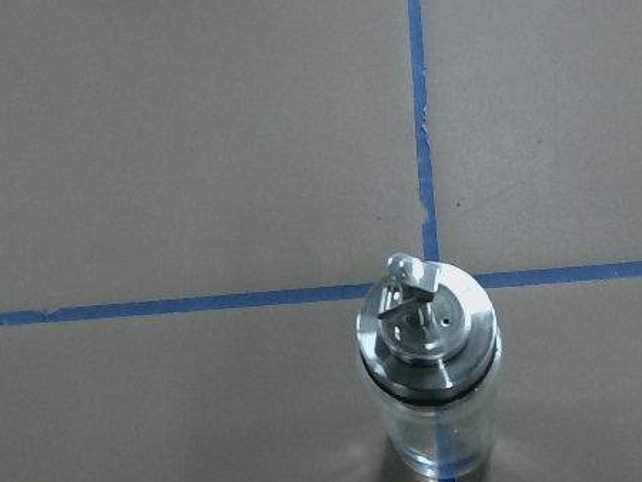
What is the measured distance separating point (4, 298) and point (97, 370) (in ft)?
0.311

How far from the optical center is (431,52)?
50.4cm

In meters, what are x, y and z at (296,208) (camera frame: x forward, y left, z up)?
(0.464, 0.017, 0.022)

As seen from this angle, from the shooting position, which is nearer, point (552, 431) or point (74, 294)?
point (552, 431)

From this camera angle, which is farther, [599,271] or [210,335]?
[210,335]

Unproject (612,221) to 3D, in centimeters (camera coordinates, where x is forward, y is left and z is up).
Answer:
(41.6, -18.9, 1.3)

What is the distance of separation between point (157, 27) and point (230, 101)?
10.8 centimetres

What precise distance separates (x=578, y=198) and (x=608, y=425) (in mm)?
149

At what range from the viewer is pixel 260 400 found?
408 millimetres

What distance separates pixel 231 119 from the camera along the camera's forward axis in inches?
20.07

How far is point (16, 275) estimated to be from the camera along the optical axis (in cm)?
48.3

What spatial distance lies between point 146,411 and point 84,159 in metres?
0.208

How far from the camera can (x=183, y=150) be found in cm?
50.5

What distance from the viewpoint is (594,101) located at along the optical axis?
45.8cm

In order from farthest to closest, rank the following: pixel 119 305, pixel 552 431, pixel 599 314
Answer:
1. pixel 119 305
2. pixel 599 314
3. pixel 552 431

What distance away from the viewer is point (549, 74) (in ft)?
1.558

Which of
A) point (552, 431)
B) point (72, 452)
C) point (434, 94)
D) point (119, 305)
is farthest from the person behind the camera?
point (434, 94)

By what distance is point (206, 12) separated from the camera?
0.565 m

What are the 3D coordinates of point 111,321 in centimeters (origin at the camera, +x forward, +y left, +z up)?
(45.2, 13.9, -5.4)

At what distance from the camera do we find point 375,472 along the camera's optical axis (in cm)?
37.5

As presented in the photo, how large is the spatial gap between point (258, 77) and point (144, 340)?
0.219 m

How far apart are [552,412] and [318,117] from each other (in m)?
0.266

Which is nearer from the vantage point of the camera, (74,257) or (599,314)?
(599,314)
